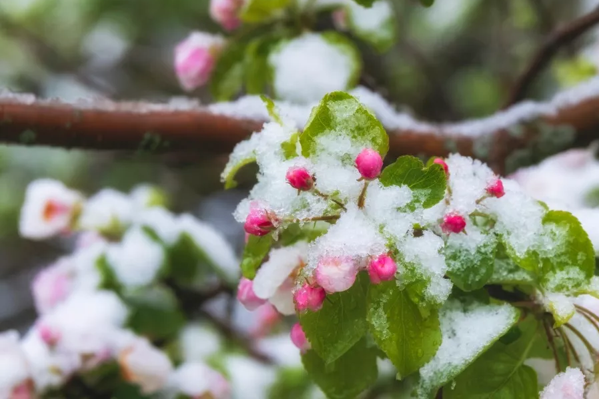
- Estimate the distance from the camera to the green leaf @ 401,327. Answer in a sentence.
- Judging by eye, the green leaf @ 401,327 is 39.4 centimetres from the camera.
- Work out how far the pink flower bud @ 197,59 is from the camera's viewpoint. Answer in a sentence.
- The camera is separated from the pink flower bud @ 197,59 by 58.4 centimetres.
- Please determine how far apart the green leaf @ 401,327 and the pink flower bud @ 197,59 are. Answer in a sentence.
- The direct distance between the green leaf @ 401,327 and the pink flower bud @ 197,59 works out to 23.9 centimetres.
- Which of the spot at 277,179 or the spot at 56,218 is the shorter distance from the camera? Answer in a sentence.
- Of the spot at 56,218 and the spot at 277,179, the one nearer the lens is the spot at 277,179.
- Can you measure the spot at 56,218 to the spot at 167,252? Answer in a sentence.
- Taking depth into account, the spot at 56,218 and the spot at 167,252 are 6.3 centimetres apart.
